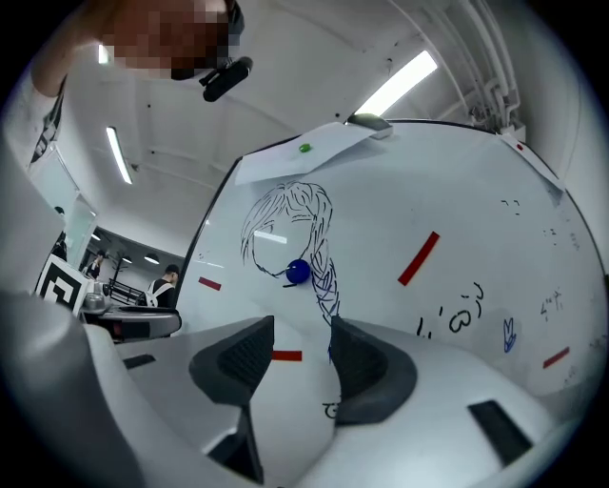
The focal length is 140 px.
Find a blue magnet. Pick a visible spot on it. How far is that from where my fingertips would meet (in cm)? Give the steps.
Where the fingertips would meet: pixel (295, 313), depth ≈ 10.7 cm
Blue magnet: pixel (297, 271), depth ≈ 16.1 cm
Ahead = object depth − fingertip depth = 16.1 − 10.7 = 5.4 cm
Right of the fingertips ≈ -0.1 cm
Down from the fingertips ≈ -2.5 cm
Total distance = √(ahead² + right² + down²) = √(5.4² + (-0.1)² + (-2.5)²) = 6.0 cm
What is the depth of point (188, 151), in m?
1.930
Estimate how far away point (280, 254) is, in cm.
19.1
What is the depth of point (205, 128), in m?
1.677
